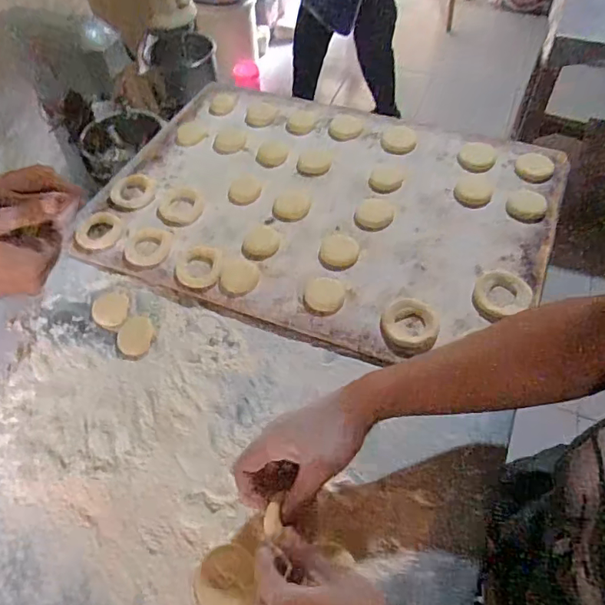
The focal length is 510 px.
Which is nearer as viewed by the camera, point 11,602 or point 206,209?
point 11,602

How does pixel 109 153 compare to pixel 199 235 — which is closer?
pixel 199 235

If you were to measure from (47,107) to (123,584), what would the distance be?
5.446 ft

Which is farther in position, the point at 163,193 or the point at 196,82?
the point at 196,82

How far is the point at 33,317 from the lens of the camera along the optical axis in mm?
644

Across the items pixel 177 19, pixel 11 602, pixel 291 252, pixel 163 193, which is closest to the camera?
pixel 11 602

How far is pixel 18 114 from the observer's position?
168.8 centimetres

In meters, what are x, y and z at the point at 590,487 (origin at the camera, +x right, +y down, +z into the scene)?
(0.214, 0.137, 0.383)

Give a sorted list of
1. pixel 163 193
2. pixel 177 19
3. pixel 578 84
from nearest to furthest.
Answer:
1. pixel 163 193
2. pixel 578 84
3. pixel 177 19

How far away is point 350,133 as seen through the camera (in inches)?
32.06

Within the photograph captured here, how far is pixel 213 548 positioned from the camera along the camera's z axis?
0.480m

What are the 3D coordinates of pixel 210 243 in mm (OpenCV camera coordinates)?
(-124, -79, 695)

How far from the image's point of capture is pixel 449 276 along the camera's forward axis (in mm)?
649

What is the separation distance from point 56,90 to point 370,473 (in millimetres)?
1652

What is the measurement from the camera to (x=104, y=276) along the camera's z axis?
674mm

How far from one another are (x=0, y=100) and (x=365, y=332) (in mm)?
1616

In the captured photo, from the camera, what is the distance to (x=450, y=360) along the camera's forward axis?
17.78 inches

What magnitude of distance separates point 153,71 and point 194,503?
67.86 inches

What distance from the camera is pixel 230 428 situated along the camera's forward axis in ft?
1.811

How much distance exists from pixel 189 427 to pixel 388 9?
217.8cm

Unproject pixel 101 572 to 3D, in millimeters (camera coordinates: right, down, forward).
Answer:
(-185, 249, 474)

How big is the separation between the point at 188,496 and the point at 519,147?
0.663m

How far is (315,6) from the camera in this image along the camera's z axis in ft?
6.986
